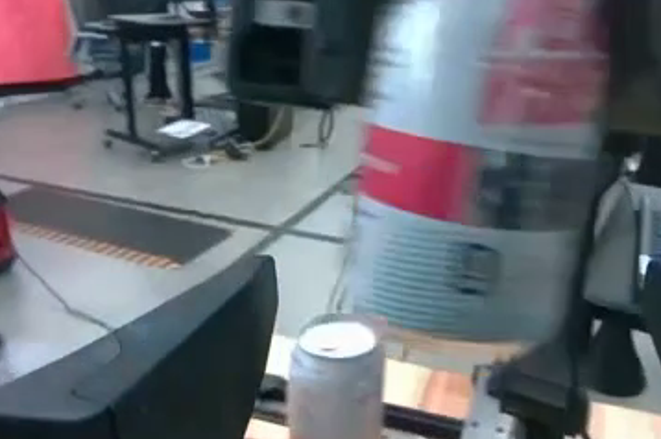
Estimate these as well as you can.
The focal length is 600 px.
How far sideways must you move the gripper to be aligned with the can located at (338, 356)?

2.1 inches to the left

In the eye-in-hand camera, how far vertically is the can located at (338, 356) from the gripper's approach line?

7.0 inches down

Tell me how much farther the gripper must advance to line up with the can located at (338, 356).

8.6 inches

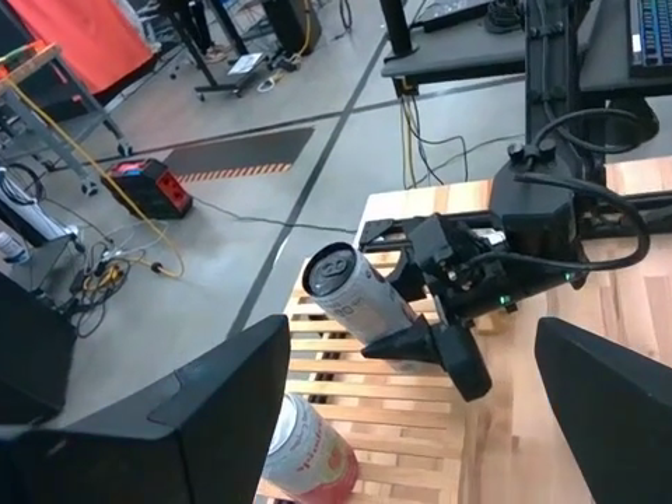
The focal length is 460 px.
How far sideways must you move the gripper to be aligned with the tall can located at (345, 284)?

1.3 inches to the left

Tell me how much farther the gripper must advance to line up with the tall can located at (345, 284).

9.8 inches

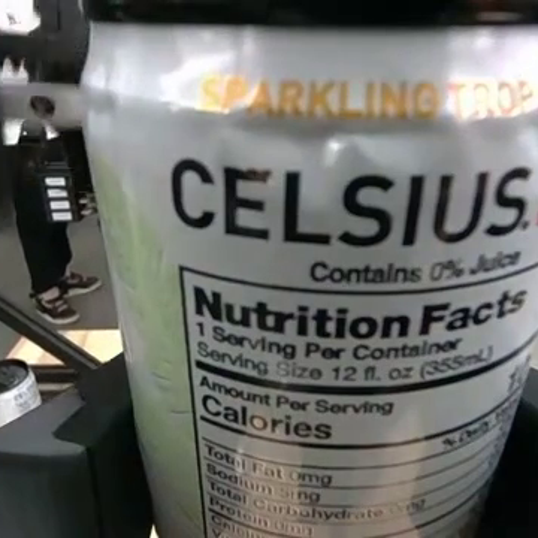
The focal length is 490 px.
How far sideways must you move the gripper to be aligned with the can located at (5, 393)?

10.1 inches to the left

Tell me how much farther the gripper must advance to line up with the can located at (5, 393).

11.4 inches

